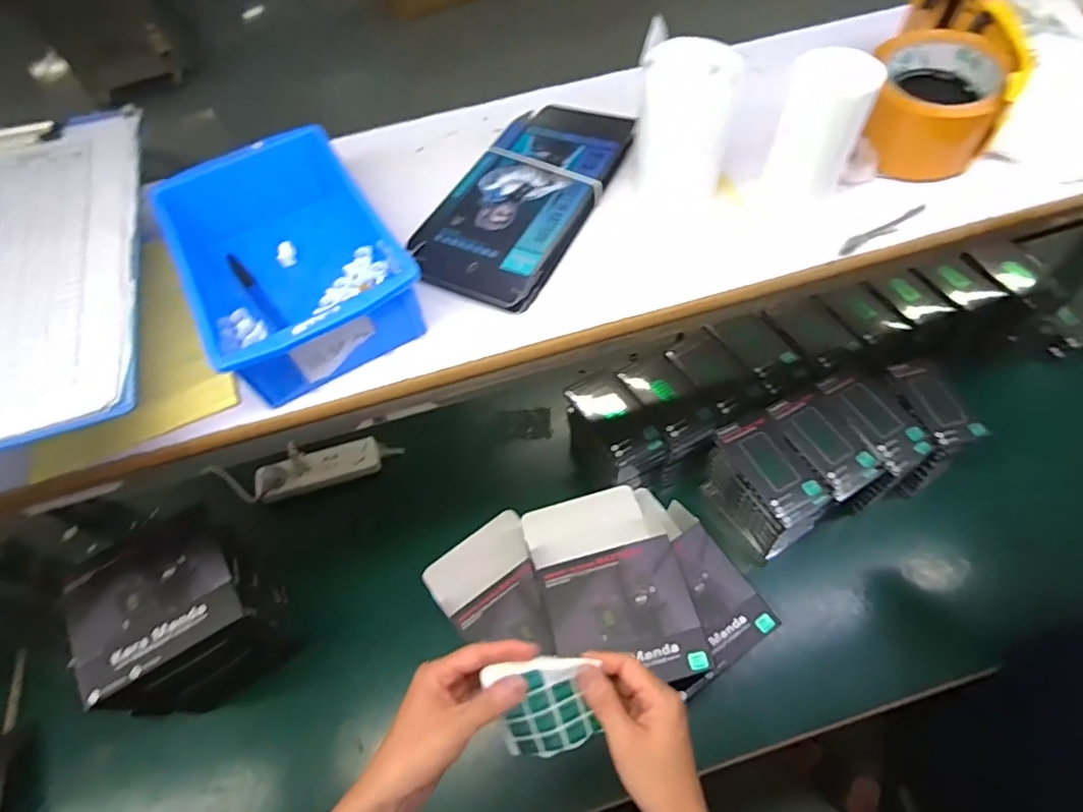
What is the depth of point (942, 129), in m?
0.426
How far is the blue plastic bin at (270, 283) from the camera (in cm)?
42.6
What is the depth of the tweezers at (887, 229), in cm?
44.5
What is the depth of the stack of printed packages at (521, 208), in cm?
47.1
